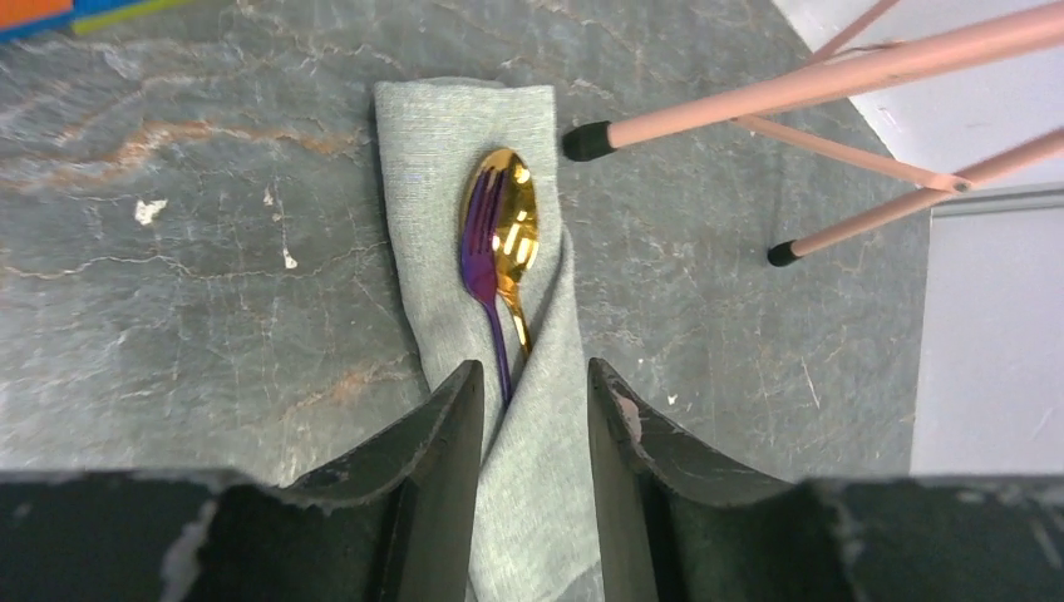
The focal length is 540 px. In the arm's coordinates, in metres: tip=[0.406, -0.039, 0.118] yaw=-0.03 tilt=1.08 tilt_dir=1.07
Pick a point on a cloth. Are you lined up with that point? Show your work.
Cloth: at (448, 119)
Going straight down, the gripper lands at: (368, 351)
Error right in the picture ~ 0.018 m
Error up in the picture ~ 0.096 m
Picture right, in the arm's axes = (cos(yaw), sin(yaw)) = (cos(-0.03), sin(-0.03)) = (1.000, -0.030)
Picture up, in the arm's axes = (-sin(yaw), cos(yaw)) = (0.030, 1.000)
Move = error right * picture right + error up * picture up = 0.018 * (1.000, -0.030) + 0.096 * (0.030, 1.000) = (0.021, 0.095) m
Goal = tip + move = (0.406, -0.039) + (0.021, 0.095) = (0.427, 0.056) m
Length of the move = sqrt(0.021**2 + 0.095**2) = 0.097 m
Lined up (within 0.02 m)? 0.097 >= 0.02, so no
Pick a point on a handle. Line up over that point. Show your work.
Handle: at (489, 307)
Going straight down, the gripper lands at: (368, 351)
Error right in the picture ~ 0.051 m
Error up in the picture ~ 0.020 m
Picture right, in the arm's axes = (cos(yaw), sin(yaw)) = (cos(-0.03), sin(-0.03)) = (1.000, -0.030)
Picture up, in the arm's axes = (-sin(yaw), cos(yaw)) = (0.030, 1.000)
Move = error right * picture right + error up * picture up = 0.051 * (1.000, -0.030) + 0.020 * (0.030, 1.000) = (0.052, 0.018) m
Goal = tip + move = (0.406, -0.039) + (0.052, 0.018) = (0.458, -0.021) m
Length of the move = sqrt(0.052**2 + 0.018**2) = 0.055 m
Lined up before the move (within 0.02 m)? 0.055 >= 0.02, so no
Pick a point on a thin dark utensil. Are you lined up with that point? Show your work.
Thin dark utensil: at (486, 195)
Going straight down, the gripper lands at: (368, 351)
Error right in the picture ~ 0.039 m
Error up in the picture ~ 0.068 m
Picture right, in the arm's axes = (cos(yaw), sin(yaw)) = (cos(-0.03), sin(-0.03)) = (1.000, -0.030)
Picture up, in the arm's axes = (-sin(yaw), cos(yaw)) = (0.030, 1.000)
Move = error right * picture right + error up * picture up = 0.039 * (1.000, -0.030) + 0.068 * (0.030, 1.000) = (0.041, 0.067) m
Goal = tip + move = (0.406, -0.039) + (0.041, 0.067) = (0.447, 0.028) m
Length of the move = sqrt(0.041**2 + 0.067**2) = 0.079 m
Lined up (within 0.02 m)? 0.079 >= 0.02, so no
